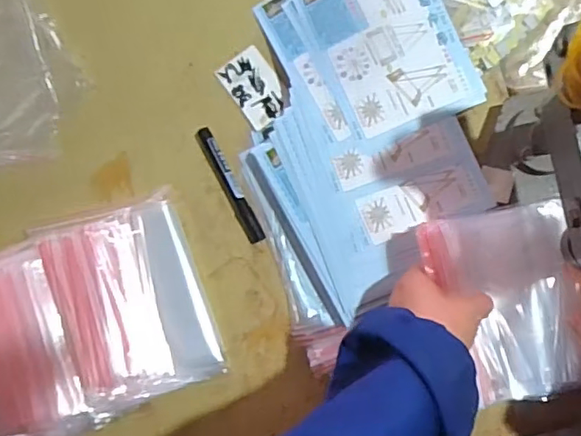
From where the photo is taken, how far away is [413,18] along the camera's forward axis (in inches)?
22.88

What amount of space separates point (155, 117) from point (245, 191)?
0.434 feet

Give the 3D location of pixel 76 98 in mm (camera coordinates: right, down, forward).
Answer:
(-230, -131, 678)

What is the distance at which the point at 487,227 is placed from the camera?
1.737 feet

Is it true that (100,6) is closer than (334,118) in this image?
No

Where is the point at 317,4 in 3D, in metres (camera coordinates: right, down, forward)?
(0.031, -0.228, 0.625)

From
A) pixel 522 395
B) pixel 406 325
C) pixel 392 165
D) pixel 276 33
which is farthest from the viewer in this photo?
pixel 276 33

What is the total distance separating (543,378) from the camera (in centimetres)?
49.9

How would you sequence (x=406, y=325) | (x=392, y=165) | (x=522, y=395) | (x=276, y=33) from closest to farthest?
(x=406, y=325), (x=522, y=395), (x=392, y=165), (x=276, y=33)

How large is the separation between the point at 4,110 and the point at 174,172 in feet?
0.644

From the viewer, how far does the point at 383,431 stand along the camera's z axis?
0.374m

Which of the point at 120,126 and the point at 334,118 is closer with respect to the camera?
the point at 334,118

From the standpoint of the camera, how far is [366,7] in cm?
60.1

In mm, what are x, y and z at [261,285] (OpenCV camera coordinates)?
(-28, 71, 625)

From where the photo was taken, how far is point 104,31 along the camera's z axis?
26.57 inches

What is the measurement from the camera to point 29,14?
67.9 cm

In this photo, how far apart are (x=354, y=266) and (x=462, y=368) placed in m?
0.179

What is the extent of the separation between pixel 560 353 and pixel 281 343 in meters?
0.276

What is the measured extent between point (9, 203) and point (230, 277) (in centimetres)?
26.1

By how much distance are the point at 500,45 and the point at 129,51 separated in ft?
1.307

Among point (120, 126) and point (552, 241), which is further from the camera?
point (120, 126)

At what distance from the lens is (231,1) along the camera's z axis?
0.657 meters

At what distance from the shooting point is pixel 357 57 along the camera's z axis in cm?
59.2
